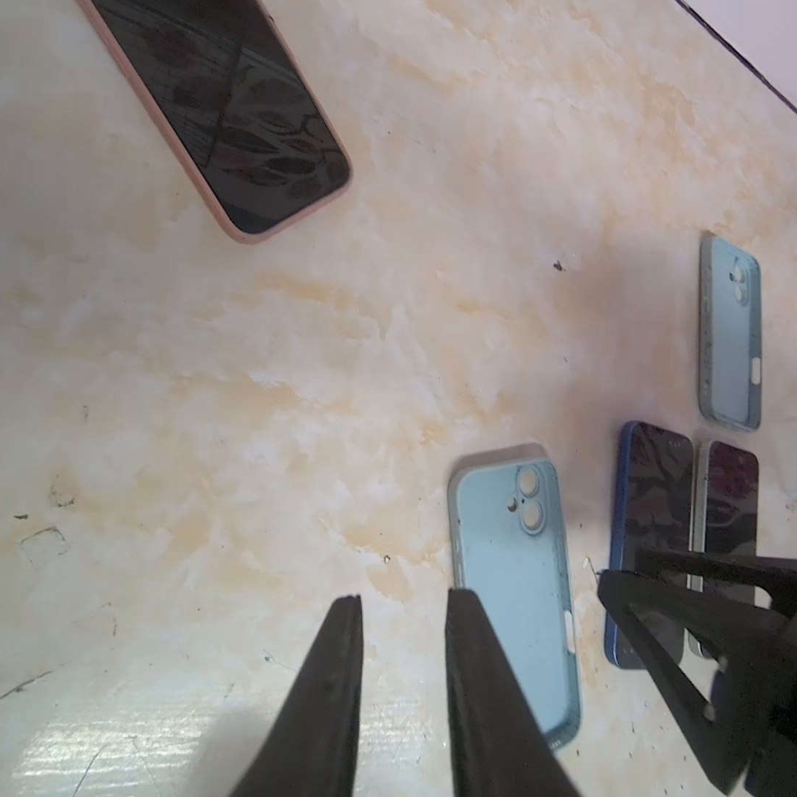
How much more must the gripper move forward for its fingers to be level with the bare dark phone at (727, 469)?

About 23.9 cm, forward only.

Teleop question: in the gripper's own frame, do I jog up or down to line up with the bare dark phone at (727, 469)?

It's down in the gripper's frame.

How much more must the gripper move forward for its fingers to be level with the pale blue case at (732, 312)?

About 33.1 cm, forward only.

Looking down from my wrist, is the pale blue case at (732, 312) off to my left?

No.

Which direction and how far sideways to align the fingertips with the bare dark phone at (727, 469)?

Probably 25.6 cm right.

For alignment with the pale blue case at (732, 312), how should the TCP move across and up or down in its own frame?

It's 28.9 cm right and 8.0 cm down.

